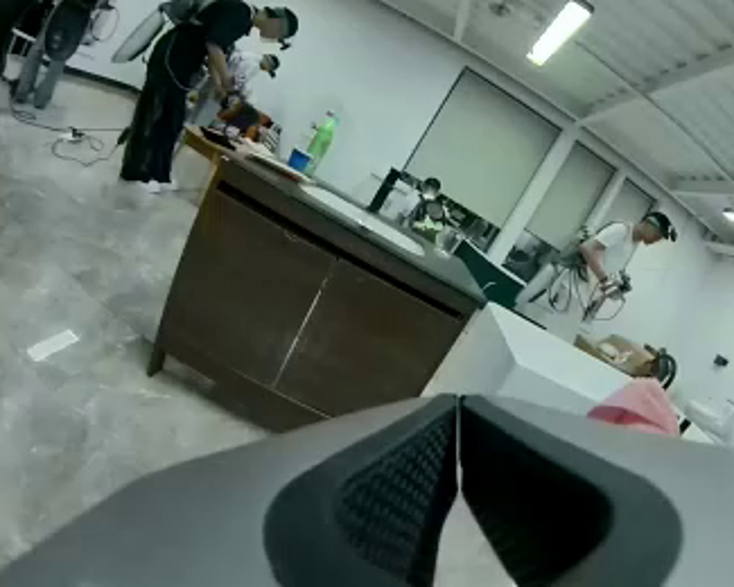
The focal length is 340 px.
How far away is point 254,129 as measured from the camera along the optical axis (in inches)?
143.26

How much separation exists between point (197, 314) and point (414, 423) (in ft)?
3.355

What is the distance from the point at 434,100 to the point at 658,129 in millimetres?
2756

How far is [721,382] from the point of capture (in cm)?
295.5

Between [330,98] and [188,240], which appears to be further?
[330,98]

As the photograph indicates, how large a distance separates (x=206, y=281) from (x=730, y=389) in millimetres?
5344

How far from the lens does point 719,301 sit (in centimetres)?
327.1

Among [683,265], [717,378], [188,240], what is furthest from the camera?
[683,265]

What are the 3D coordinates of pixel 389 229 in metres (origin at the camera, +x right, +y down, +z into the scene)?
(0.072, -0.214, 1.132)

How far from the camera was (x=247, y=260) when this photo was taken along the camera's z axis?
914mm

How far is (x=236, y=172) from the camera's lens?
2.756 feet

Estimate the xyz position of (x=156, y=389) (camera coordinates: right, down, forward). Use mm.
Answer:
(-668, 314, 1060)

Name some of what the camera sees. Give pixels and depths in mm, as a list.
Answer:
- cabinet (312, 314): 949 mm

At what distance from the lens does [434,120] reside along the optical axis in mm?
3930

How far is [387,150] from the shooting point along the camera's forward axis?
159.91 inches

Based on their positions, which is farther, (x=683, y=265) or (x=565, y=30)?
(x=683, y=265)

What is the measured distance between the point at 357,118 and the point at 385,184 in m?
3.292

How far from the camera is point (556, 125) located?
12.049ft
